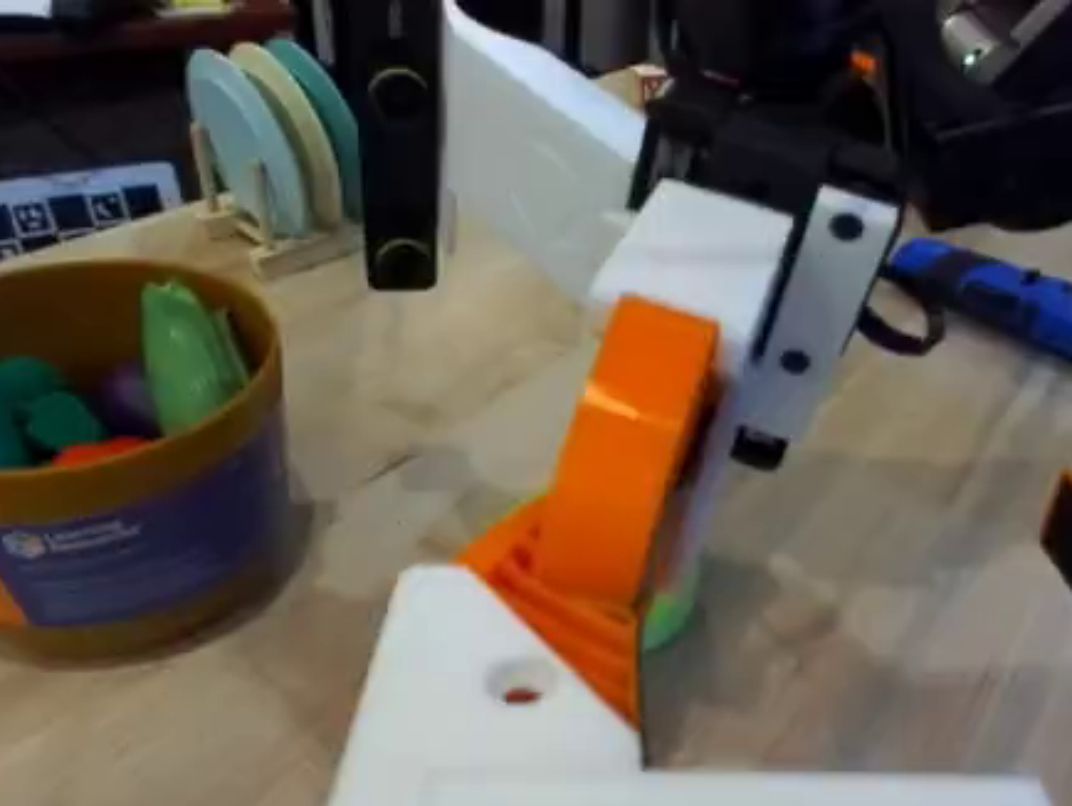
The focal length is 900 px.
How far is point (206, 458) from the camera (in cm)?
29.3
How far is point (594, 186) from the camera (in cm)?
24.8
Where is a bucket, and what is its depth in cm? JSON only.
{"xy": [92, 557], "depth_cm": 28.8}
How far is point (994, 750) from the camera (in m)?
0.340
